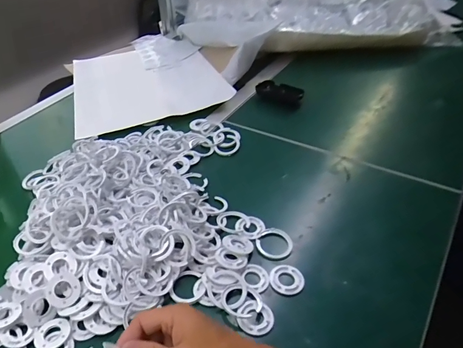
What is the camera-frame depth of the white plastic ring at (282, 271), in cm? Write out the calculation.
Edge pixels: (269, 280), (304, 280)
True size across the line of sight ≈ 4.7 cm
Size in pixels = 304 - 269 = 35 px
Focal length ≈ 360 px
Depth = focal length * true size / size in pixels = 360 * 4.7 / 35 = 48.3 cm
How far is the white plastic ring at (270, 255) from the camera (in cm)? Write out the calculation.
Edge pixels: (255, 243), (293, 243)
True size across the line of sight ≈ 5.5 cm
Size in pixels = 293 - 255 = 38 px
Depth = focal length * true size / size in pixels = 360 * 5.5 / 38 = 52.1 cm
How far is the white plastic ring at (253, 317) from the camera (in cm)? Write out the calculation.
Edge pixels: (236, 318), (274, 318)
True size across the line of sight ≈ 4.7 cm
Size in pixels = 274 - 236 = 38 px
Depth = focal length * true size / size in pixels = 360 * 4.7 / 38 = 44.5 cm
